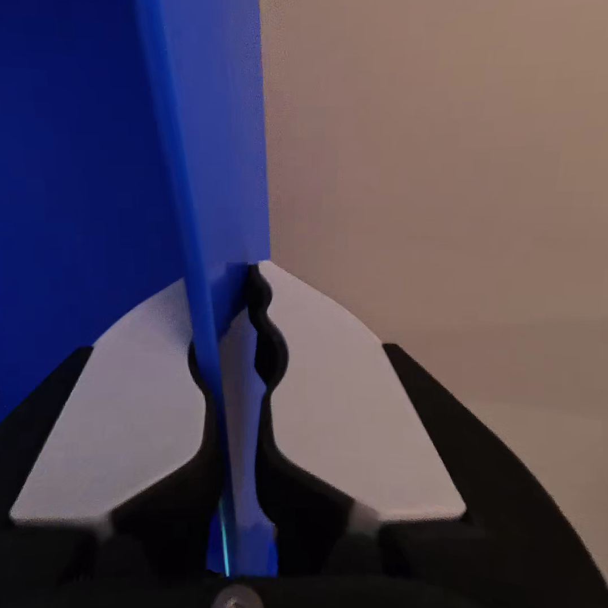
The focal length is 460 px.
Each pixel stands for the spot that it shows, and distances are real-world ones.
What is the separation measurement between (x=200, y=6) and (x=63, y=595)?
0.322 ft

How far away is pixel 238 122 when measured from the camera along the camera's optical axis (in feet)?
0.373

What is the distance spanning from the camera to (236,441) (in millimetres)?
121

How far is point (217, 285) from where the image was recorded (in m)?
0.097

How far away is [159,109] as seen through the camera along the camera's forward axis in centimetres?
7.6

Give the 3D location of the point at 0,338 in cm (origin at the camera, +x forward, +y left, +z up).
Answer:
(22.6, 16.5, -1.8)

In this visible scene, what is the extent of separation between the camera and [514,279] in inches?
15.84

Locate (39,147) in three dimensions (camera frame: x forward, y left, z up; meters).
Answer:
(0.175, 0.111, 0.066)

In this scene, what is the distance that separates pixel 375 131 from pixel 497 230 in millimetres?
126

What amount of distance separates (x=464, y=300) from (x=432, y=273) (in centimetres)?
3.5

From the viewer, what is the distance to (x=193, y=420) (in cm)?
7.7

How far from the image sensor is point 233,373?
113 mm

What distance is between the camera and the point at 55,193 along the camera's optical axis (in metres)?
0.182

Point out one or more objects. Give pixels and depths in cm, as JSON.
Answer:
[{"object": "pale desk", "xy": [525, 104], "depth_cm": 35.8}]
